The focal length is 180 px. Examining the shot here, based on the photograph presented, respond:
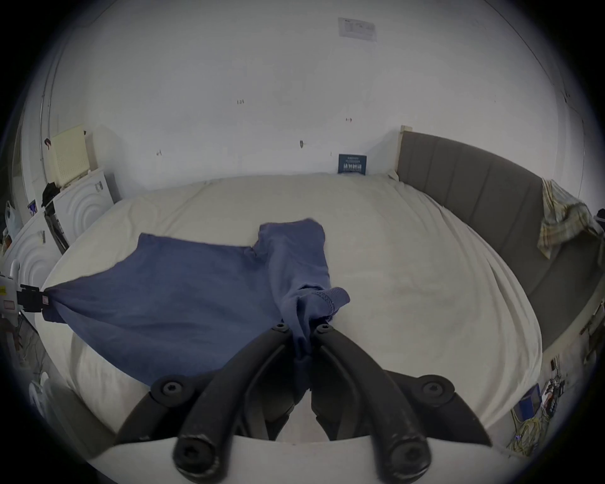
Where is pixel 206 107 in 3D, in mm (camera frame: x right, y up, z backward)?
(-568, 795, -757)

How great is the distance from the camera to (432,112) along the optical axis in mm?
762

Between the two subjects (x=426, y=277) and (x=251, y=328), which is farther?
(x=426, y=277)

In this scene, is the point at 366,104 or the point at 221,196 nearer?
the point at 221,196

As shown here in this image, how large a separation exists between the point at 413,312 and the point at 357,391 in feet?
0.988

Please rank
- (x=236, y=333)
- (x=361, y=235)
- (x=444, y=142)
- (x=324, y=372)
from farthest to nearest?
(x=444, y=142) → (x=361, y=235) → (x=236, y=333) → (x=324, y=372)

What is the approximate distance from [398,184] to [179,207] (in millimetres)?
1034

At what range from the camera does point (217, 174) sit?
1011 millimetres

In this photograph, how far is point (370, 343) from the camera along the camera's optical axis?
9.44 inches

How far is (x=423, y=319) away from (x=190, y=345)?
0.392 metres

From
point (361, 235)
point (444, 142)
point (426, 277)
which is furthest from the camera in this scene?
point (444, 142)

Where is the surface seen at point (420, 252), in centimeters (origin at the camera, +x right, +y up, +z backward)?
(29.7, -2.6, -38.8)

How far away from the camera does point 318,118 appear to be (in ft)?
2.794

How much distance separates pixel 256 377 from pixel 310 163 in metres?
1.092

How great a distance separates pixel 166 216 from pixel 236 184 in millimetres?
392

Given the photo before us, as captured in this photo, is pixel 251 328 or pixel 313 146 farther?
pixel 313 146

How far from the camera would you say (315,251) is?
0.378m

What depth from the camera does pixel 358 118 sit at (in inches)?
33.22

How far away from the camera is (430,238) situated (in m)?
0.425

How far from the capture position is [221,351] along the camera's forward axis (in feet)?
0.672

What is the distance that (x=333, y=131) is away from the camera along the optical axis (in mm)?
897

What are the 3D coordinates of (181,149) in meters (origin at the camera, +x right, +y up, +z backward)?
(-0.780, 0.603, -0.885)

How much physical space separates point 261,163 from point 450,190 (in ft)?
3.236
